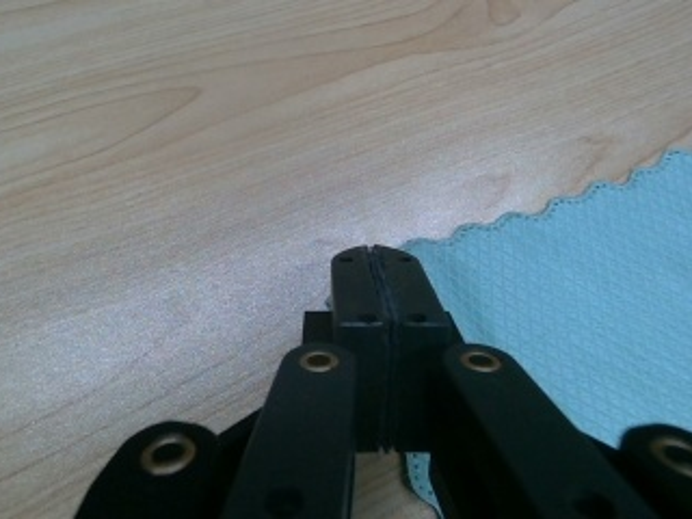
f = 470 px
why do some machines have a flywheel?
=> a flywheel stores rotational energy and helps keep the machine's speed steady.
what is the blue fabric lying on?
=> on the wooden surface
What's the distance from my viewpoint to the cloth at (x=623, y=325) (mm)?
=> 118
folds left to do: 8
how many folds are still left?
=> 8 folds
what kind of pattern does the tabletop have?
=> it has a light wood grain pattern with wavy lines.
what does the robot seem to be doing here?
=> it's hard to say for sure, but the closed gripper is over the edge of a cloth, so it may be handling or moving it.
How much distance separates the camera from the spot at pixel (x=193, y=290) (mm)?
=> 112
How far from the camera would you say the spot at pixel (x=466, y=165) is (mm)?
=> 134
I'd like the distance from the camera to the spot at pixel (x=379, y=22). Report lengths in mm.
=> 154
